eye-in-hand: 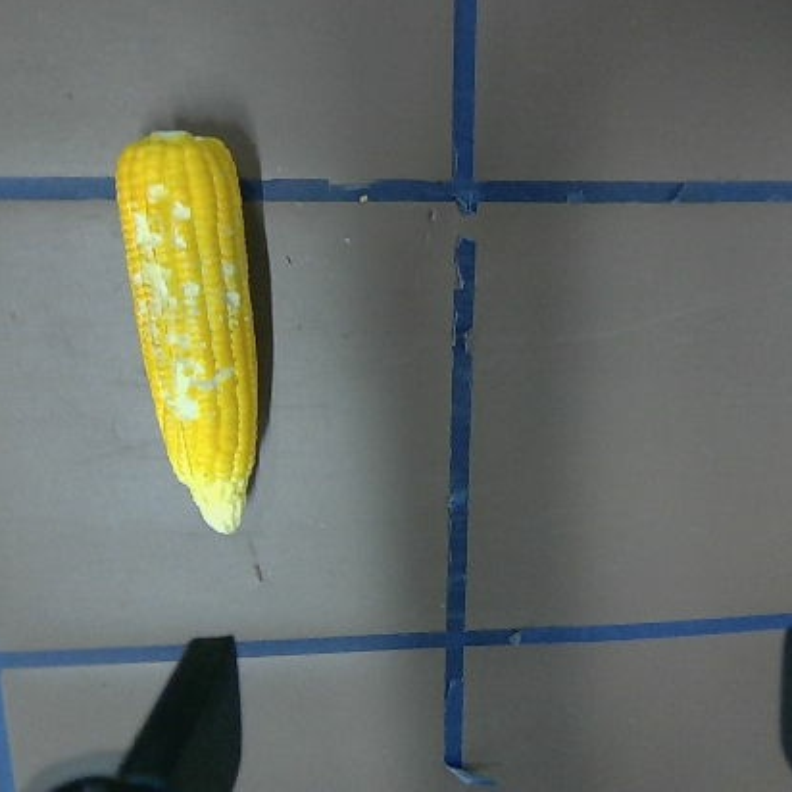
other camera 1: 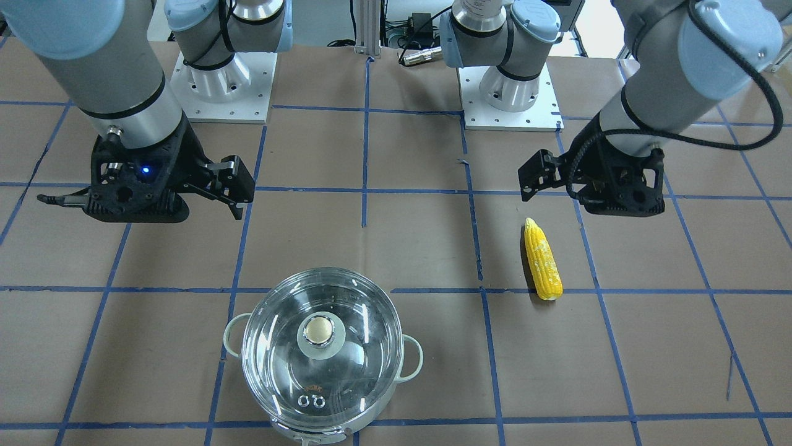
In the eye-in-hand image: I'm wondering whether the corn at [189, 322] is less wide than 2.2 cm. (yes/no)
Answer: No
